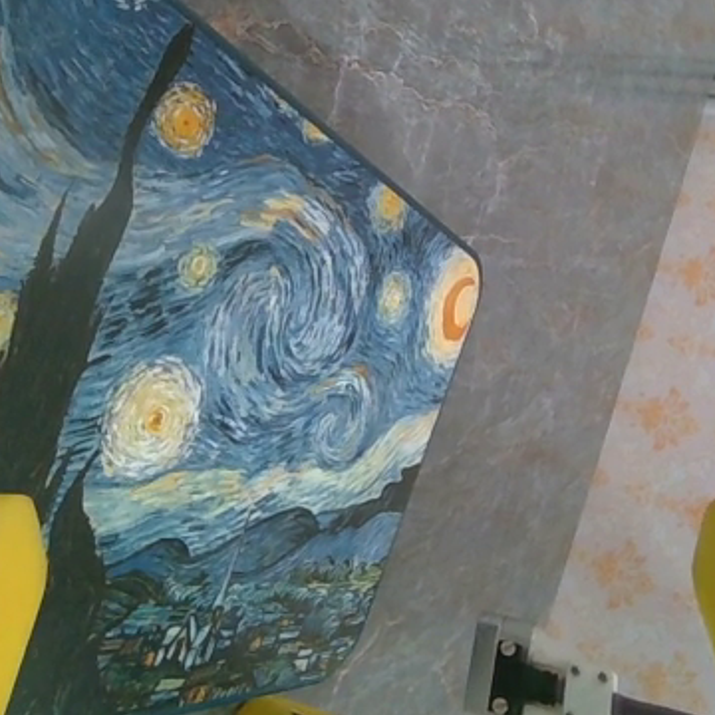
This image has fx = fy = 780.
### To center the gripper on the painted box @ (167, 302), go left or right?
The side of the gripper that the painted box @ (167, 302) is on is the left.

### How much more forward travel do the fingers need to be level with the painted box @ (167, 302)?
In the gripper's forward direction, the gap from the tips to the painted box @ (167, 302) measures 5.2 cm.

